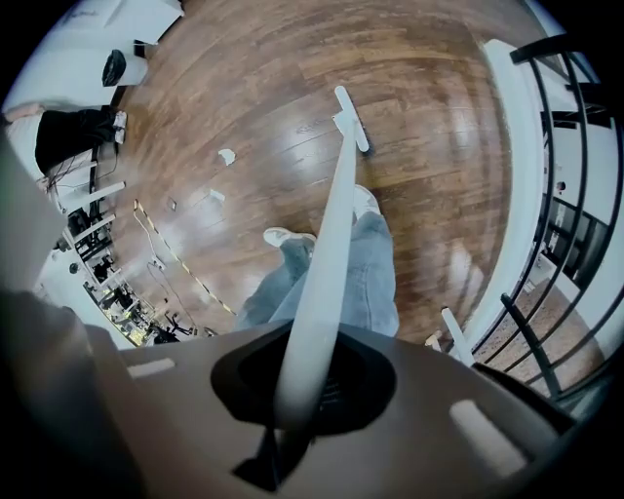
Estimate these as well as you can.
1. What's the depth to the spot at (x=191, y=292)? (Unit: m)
approx. 1.303 m
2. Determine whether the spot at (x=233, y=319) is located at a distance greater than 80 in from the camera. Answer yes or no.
no
